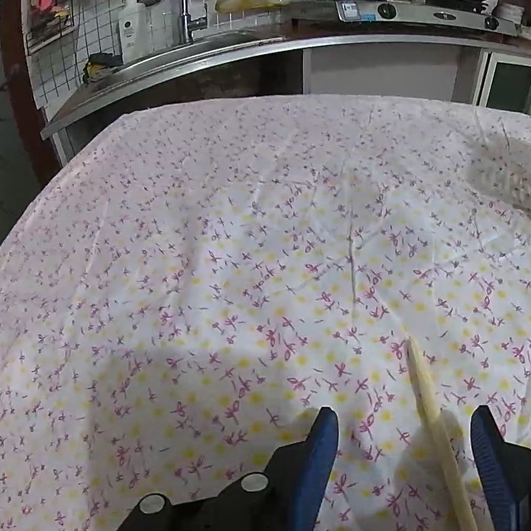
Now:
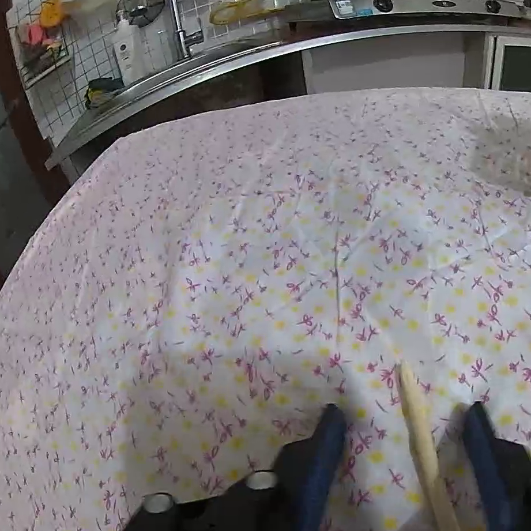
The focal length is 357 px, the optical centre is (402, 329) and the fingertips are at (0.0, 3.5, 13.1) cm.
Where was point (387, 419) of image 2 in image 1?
[396, 385]
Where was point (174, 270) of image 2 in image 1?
[197, 243]
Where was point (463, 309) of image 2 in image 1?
[461, 298]
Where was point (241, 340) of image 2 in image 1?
[264, 310]
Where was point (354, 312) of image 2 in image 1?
[368, 294]
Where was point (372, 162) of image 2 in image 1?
[381, 165]
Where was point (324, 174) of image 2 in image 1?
[338, 171]
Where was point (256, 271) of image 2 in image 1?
[276, 251]
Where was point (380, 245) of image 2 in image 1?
[391, 239]
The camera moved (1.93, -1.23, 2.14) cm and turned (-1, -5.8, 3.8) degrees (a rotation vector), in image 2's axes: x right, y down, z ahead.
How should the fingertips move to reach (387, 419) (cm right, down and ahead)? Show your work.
Same point in image 1: (396, 385)
Lens distortion: small
Without the rotation = (396, 385) rotated by (1, 5.8, -3.8) degrees = (436, 378)
Disparity in x = 436 - 387 = 49 px
Pixels from centre = 436 - 402 = 34 px
Depth = (focal length × move right - pixels from centre × move ahead) / disparity = (357 × 1.93 - 34 × 2.14) / 49 = (689.01 - 72.76) / 49 = 616.25 / 49 = 12.6 cm
Right of the camera = (x - centre x) × depth / focal length = (387 - 402) × 12.6 / 357 = -0.5 cm
Down from the camera = (y - centre y) × depth / focal length = (419 - 329) × 12.6 / 357 = 3.2 cm
From the fingertips = (right, down, depth) - fingertips = (-0.5, 3.2, 12.6) - (0.0, 3.5, 13.1) = (-0.5, -0.3, -0.5) cm
Between the fingers? yes
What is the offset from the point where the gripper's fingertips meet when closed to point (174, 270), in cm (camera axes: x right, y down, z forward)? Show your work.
Same point in image 1: (197, 243)
Lens distortion: too large to triangulate
Depth ≈ 15.9 cm
Right of the camera ≈ -12.0 cm
Down from the camera ≈ -3.1 cm
From the fingertips = (right, down, depth) - fingertips = (-12.0, -3.1, 15.9) - (0.0, 3.5, 13.1) = (-12.0, -6.6, 2.8) cm
Between the fingers? no
